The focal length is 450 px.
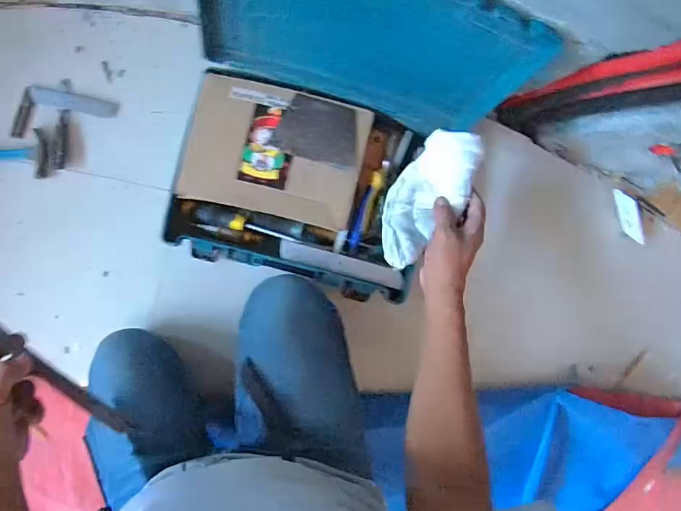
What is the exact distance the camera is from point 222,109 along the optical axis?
65.0 cm

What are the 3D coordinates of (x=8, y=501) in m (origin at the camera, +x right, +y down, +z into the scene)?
(-0.328, 0.237, 0.301)

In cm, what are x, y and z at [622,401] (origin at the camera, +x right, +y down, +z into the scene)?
(70.5, 31.8, 89.0)

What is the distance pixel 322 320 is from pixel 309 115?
1.033 feet

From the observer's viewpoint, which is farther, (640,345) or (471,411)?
(640,345)

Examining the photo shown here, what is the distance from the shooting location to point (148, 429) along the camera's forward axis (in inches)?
20.31

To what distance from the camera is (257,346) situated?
0.62 metres

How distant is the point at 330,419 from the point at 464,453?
193 mm

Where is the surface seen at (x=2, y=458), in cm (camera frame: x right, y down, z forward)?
(-32.9, 19.1, 31.0)

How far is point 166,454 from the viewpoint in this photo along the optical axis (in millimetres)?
492

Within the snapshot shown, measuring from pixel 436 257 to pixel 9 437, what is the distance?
51.8cm

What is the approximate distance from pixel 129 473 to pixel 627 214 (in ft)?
3.31

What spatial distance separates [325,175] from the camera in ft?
2.27

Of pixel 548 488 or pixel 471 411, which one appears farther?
pixel 548 488

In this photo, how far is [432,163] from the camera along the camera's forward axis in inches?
23.31

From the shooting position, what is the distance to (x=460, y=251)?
0.53 m

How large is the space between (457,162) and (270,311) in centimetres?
34.6

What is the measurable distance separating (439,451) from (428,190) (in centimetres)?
33.5

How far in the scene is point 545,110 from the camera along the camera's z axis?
71.6cm

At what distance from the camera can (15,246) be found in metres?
0.68
